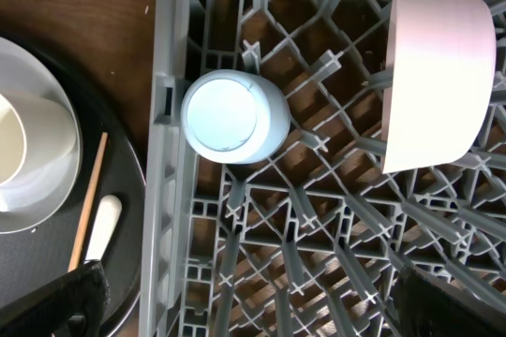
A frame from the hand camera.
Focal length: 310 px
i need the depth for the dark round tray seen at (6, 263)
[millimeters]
322 mm
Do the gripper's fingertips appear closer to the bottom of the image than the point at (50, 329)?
No
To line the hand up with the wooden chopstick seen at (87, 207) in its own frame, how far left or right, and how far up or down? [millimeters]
Left: 164 mm, down: 91 mm
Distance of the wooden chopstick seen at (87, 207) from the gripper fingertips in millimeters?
265 mm
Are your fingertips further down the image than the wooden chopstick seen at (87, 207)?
Yes
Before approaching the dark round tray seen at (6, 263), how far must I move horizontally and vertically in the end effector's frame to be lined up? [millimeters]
Left: 263 mm, down: 156 mm
